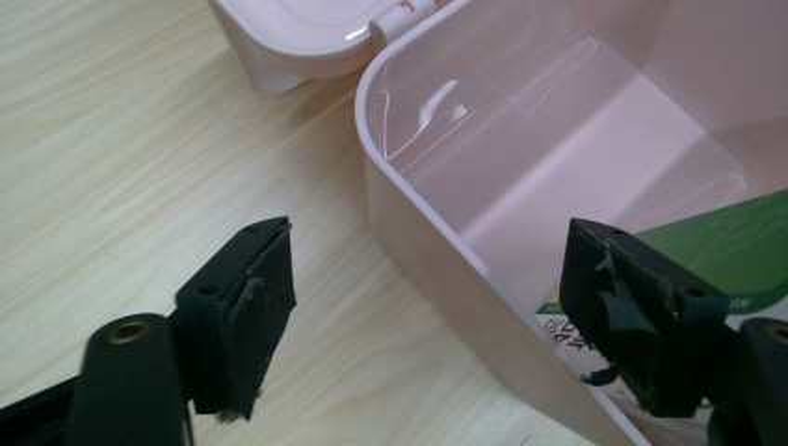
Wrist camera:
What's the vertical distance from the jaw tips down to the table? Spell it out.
twelve centimetres
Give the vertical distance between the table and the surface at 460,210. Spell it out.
zero centimetres
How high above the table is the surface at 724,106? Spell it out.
two centimetres
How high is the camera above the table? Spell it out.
twenty-three centimetres
